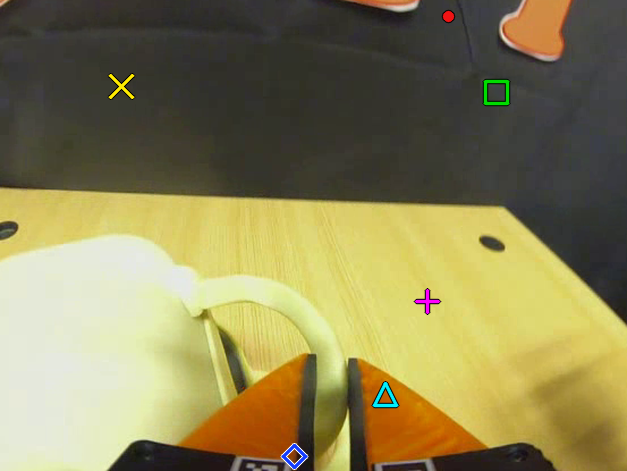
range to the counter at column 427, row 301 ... 18.1 in
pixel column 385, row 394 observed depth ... 4.8 in
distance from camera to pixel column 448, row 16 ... 16.2 in
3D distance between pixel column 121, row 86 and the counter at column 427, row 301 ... 21.3 in
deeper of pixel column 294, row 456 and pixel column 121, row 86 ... pixel column 121, row 86
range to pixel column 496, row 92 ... 20.1 in
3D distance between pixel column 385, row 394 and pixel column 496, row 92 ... 23.1 in
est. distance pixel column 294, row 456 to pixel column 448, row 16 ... 22.6 in
